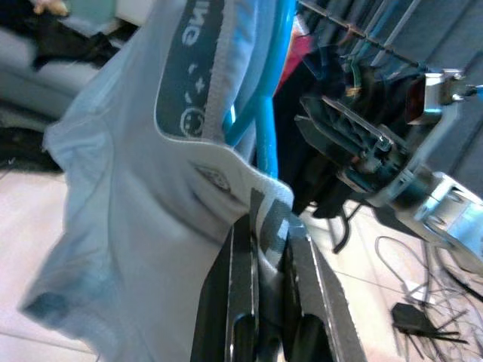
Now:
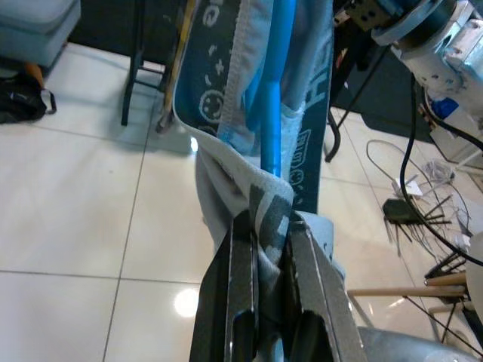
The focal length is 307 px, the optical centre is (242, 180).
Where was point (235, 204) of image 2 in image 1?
on the gripper
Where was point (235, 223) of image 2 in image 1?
on the gripper
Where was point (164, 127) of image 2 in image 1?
hidden
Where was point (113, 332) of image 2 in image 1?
out of view
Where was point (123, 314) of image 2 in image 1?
out of view
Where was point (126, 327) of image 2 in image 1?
out of view
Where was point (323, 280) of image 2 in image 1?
on the gripper
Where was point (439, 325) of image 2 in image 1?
out of view
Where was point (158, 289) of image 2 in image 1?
out of view
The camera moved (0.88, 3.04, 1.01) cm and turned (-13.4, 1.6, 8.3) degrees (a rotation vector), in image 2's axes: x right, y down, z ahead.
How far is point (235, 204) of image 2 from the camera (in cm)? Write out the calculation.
Same point in image 1: it moves with the camera, so can't triangulate
Estimated depth ≈ 10.2 cm
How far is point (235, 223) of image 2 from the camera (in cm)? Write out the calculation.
Same point in image 1: it moves with the camera, so can't triangulate
Estimated depth ≈ 8.3 cm
